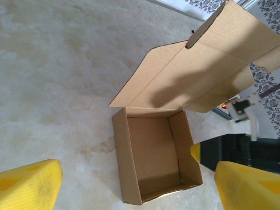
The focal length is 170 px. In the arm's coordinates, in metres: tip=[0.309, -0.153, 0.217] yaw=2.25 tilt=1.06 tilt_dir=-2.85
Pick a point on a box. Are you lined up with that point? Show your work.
Box: pixel (153, 153)
Going straight down, the gripper lands at: (59, 186)
Error right in the picture ≈ 0.168 m
Error up in the picture ≈ 0.067 m
Picture right, in the arm's axes = (cos(yaw), sin(yaw)) = (cos(2.25), sin(2.25)) = (-0.628, 0.778)
Picture up, in the arm's axes = (-sin(yaw), cos(yaw)) = (-0.778, -0.628)
Move = error right · picture right + error up · picture up = 0.168 · (-0.628, 0.778) + 0.067 · (-0.778, -0.628) = (-0.158, 0.089) m
New position = tip + move = (0.309, -0.153) + (-0.158, 0.089) = (0.151, -0.064) m
Length of the move = √((-0.158)² + 0.089²) = 0.181 m
Lined up (within 0.02 m)? 0.181 ≥ 0.02, so no
